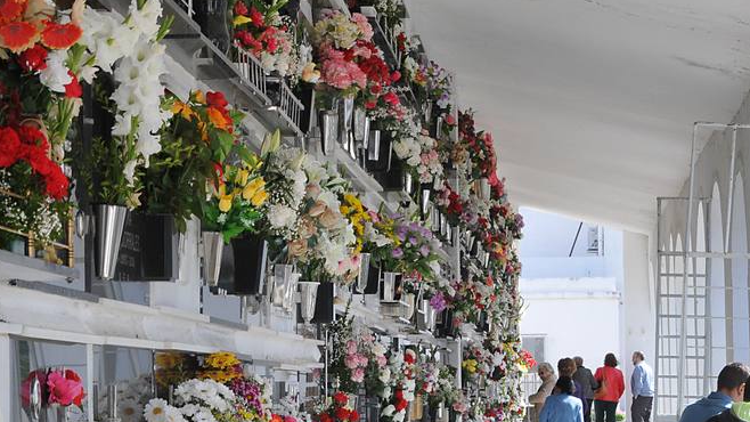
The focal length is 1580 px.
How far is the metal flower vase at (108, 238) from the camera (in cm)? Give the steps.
Edge pixels: (113, 204), (99, 280)
Real size ≈ 18.1 cm
Apparent size = √((113 − 99)² + (280 − 204)²) = 77 px
Distance from the camera = focal length × real size ÷ apparent size = 1580 × 18.1 ÷ 77 = 371.4 cm
